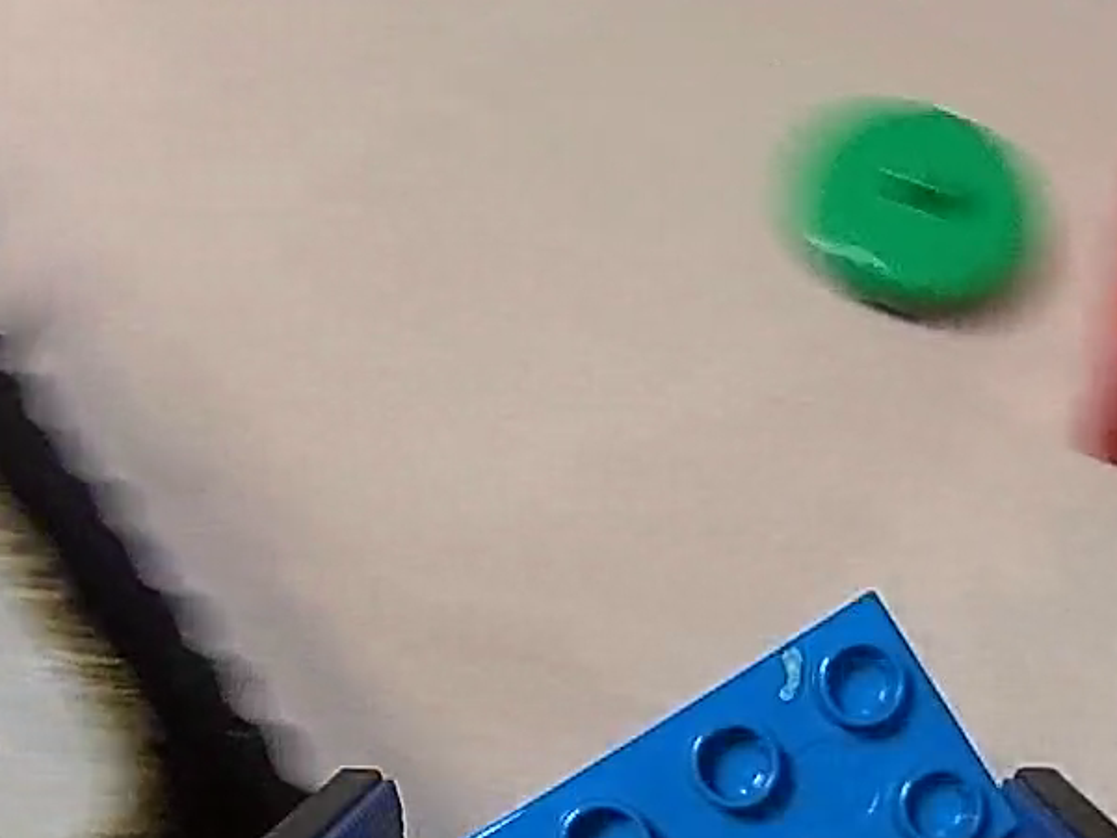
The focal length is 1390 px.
If a printed copy of the photo were rotated by 180 degrees once, where would the green disc be, left or right?
left
Suppose another picture is butted against this photo's left edge. Is the green disc nearer that shared border than the opposite edge?
no
